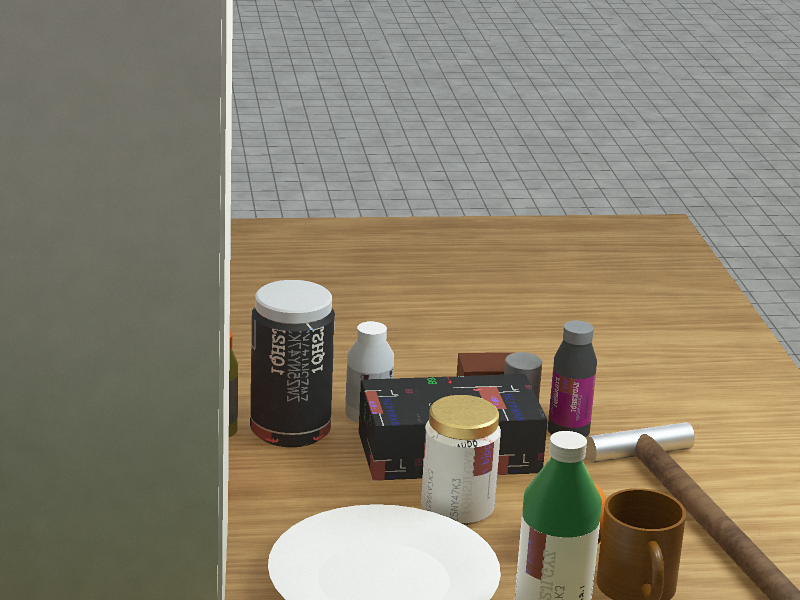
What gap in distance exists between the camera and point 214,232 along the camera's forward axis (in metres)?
1.323

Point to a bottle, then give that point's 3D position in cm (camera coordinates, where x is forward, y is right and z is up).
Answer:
(559, 526), at (150.4, 13.1, -18.5)

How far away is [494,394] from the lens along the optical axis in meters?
1.832

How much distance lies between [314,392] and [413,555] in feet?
0.749

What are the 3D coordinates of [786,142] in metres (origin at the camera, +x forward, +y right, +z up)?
(4.631, 0.974, 0.397)

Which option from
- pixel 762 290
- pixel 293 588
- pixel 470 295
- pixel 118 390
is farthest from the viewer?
pixel 762 290

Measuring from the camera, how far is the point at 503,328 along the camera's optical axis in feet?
6.937

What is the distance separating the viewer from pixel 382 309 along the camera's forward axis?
214.5 centimetres

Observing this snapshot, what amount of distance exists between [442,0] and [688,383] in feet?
12.494

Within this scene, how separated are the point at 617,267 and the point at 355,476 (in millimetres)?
623

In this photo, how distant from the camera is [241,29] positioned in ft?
17.375

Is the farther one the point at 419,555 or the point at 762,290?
the point at 762,290

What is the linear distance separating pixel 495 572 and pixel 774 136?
3236 mm

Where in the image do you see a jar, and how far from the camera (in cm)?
(292, 363), 179.4 cm

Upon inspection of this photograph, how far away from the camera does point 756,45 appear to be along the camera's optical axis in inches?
212.38

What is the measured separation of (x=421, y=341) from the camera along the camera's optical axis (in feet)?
6.802

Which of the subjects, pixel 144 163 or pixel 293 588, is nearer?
pixel 144 163

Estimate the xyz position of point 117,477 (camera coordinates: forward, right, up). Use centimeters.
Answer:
(140.3, -21.6, -13.6)

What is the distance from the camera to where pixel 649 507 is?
1.650 metres
